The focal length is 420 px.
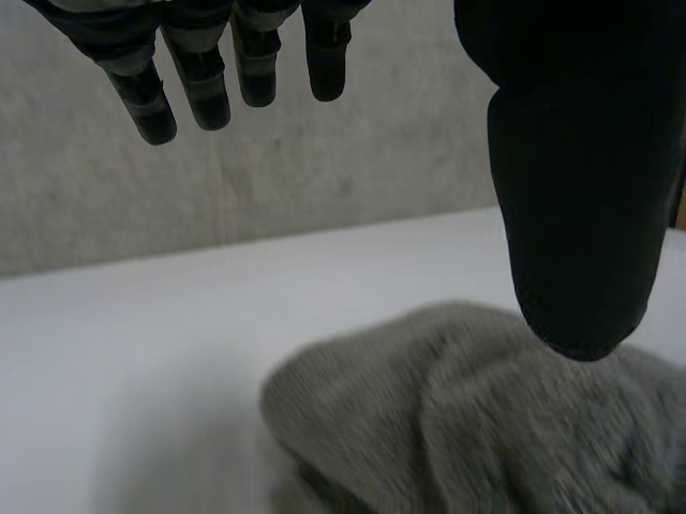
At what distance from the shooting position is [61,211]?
21.77 inches

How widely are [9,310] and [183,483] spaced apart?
0.364 metres

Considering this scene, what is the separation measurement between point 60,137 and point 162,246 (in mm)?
187

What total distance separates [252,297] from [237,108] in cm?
30.9

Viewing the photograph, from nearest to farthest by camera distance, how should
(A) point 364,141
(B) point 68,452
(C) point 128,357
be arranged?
(B) point 68,452 < (C) point 128,357 < (A) point 364,141

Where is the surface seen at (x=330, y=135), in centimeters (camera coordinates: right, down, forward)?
(-2.2, -20.3, 68.3)

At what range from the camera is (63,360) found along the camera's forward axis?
340 millimetres

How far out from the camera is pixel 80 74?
1.713 ft

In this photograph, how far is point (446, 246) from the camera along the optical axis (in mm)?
620

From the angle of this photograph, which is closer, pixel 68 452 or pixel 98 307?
pixel 68 452

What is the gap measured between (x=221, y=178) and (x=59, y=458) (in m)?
0.459

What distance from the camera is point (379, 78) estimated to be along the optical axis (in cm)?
69.2

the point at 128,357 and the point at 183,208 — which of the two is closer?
the point at 128,357

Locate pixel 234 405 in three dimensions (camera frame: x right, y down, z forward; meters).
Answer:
(-0.073, 0.096, 0.277)

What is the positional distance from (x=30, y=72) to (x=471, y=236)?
0.630 meters

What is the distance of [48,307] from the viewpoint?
448 mm

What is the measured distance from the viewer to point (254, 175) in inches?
25.53

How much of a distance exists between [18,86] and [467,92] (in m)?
0.682

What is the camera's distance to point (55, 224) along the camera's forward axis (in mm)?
554

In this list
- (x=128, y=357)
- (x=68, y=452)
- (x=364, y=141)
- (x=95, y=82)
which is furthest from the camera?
(x=364, y=141)

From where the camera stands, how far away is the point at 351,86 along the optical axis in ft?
2.206

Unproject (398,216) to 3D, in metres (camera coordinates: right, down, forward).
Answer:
(0.100, -0.081, 0.780)

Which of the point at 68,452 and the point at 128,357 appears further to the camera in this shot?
the point at 128,357
